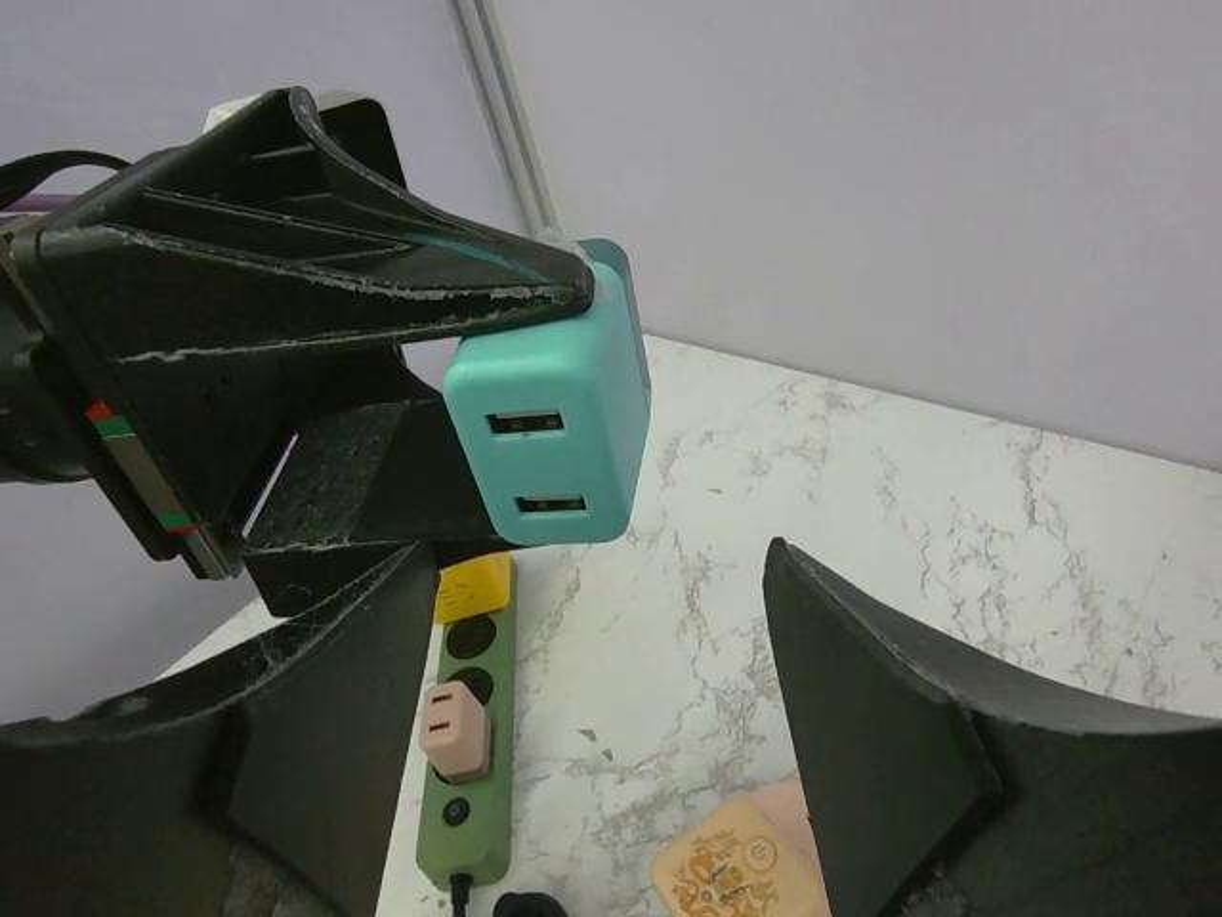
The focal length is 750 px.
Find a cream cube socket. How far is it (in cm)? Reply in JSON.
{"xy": [455, 730], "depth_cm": 41.3}
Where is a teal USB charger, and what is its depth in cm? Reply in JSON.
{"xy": [545, 400], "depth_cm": 11.6}
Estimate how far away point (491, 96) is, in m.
0.729
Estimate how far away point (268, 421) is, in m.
0.171
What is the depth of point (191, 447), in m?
0.145
